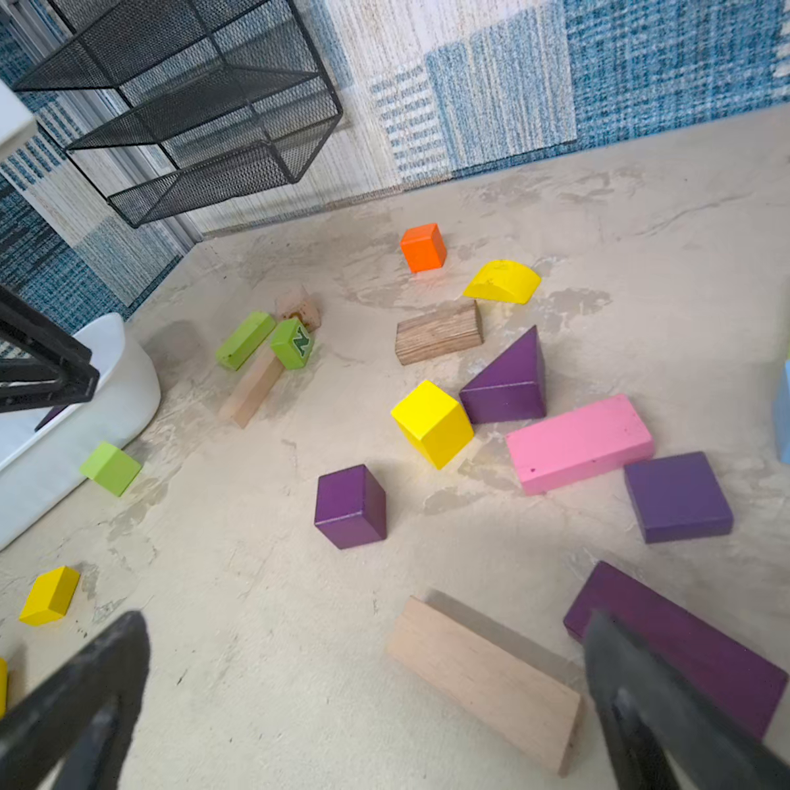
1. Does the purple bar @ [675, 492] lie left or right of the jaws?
right
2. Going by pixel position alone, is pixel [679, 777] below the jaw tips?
yes
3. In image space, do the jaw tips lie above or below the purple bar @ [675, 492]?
below
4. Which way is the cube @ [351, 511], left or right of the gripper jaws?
left
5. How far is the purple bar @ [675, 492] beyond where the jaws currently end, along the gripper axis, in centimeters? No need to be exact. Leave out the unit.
8
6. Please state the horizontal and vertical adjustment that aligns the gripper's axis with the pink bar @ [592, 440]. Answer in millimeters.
right: 106, down: 26
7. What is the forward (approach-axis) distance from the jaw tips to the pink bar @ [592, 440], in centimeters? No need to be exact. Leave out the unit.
12
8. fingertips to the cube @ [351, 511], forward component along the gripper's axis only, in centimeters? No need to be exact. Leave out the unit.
12
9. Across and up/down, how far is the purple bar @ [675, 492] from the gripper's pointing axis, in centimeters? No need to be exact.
right: 12, down: 3
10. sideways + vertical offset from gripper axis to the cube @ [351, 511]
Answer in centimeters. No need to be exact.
left: 1, down: 7
